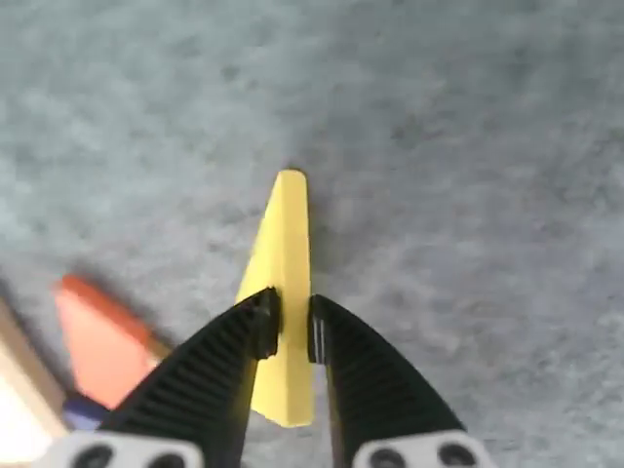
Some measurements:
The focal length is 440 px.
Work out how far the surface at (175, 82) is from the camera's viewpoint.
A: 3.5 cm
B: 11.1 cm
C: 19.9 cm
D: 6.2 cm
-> B
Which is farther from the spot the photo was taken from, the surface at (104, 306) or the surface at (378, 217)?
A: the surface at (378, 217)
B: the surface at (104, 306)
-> B
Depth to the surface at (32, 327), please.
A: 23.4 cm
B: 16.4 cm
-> B
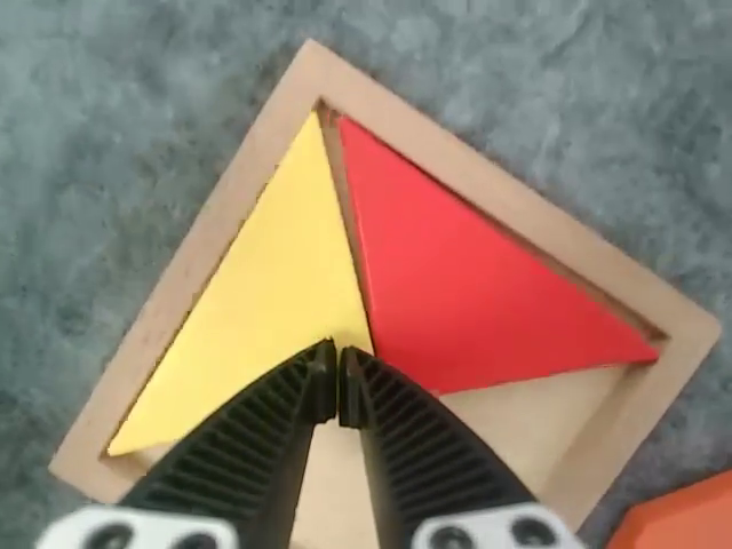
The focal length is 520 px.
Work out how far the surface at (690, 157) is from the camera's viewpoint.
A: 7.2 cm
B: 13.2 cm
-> B
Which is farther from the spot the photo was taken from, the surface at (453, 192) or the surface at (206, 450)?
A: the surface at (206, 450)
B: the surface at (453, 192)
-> B
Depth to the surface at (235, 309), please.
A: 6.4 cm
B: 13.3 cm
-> B
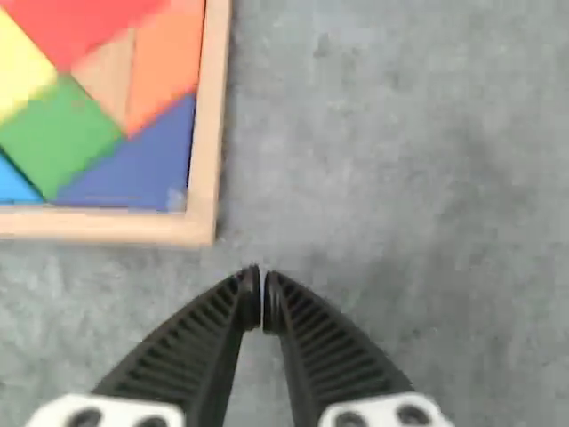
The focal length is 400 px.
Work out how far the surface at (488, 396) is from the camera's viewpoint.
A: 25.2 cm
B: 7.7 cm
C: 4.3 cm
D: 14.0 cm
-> D
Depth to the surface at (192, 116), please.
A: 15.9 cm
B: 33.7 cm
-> A
